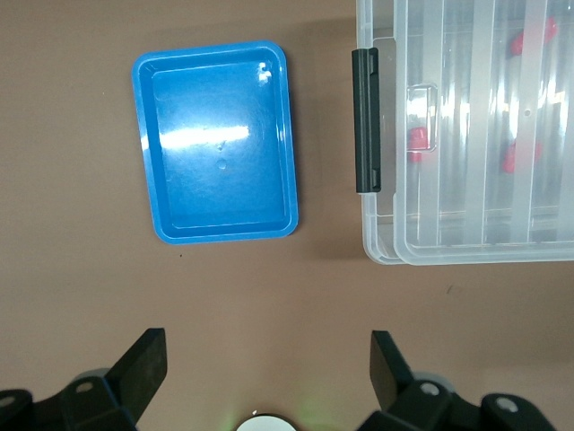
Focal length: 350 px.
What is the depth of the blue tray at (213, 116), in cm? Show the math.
Real size: about 32.8 cm
Edges: (207, 48), (225, 240)
Size in the image = sqrt((225 - 207)^2 + (240 - 48)^2) = 193 px
Distance = focal length * real size / size in the image = 350 * 32.8 / 193 = 59.5 cm
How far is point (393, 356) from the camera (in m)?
0.125
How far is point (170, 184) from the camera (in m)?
0.644
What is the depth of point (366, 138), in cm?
43.2
